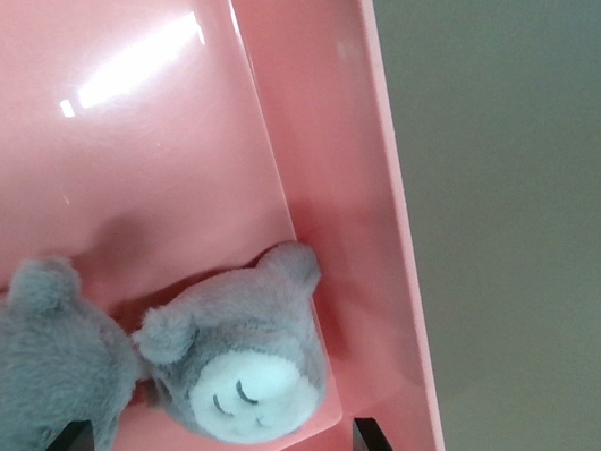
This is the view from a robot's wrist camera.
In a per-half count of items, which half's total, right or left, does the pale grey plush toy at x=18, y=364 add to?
left
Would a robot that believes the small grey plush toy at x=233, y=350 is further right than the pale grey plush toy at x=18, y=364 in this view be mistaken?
no
